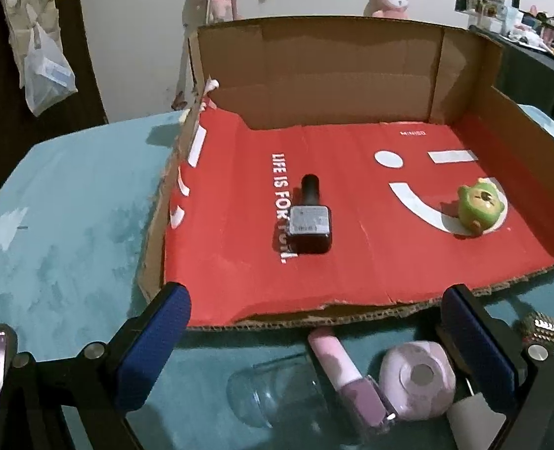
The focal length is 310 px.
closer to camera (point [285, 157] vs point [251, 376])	point [251, 376]
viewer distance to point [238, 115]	13.6 inches
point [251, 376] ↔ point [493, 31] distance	62.3 inches
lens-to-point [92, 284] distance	8.8 inches
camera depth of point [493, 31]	36.4 inches
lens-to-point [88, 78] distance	45.3 inches
